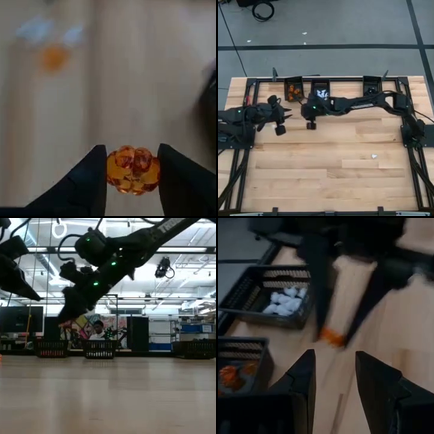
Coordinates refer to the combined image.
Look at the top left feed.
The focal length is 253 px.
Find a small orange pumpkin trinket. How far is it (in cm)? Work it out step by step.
Location: (132, 170)
Endpoints: (133, 147), (133, 194)
Span in pixels = 194 - 147 = 47 px
Physical span ~ 2.2 cm
Distance from the camera = focal length * physical span / span in pixels = 253 * 2.2 / 47 = 11.8 cm
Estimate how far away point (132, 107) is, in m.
0.234
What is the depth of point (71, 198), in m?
0.061
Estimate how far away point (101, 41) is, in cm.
26.6
